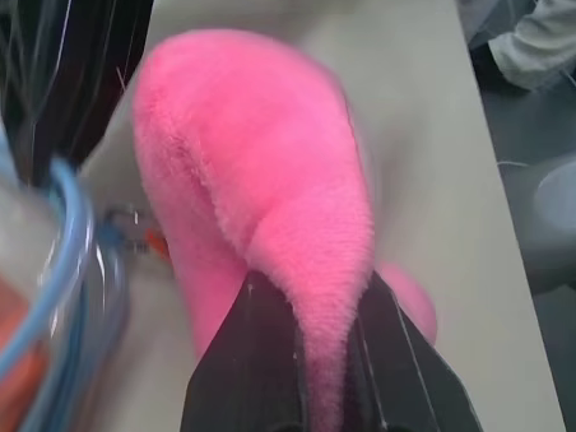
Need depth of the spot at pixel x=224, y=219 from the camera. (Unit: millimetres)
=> 87mm
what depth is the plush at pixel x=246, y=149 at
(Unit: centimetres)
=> 8.7cm
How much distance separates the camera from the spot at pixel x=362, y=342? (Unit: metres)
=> 0.062m
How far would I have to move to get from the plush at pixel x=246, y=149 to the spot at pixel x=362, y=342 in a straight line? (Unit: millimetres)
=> 40mm
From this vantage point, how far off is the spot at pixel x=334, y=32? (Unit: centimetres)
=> 25.1cm
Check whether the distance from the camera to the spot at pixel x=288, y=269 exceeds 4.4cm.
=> yes
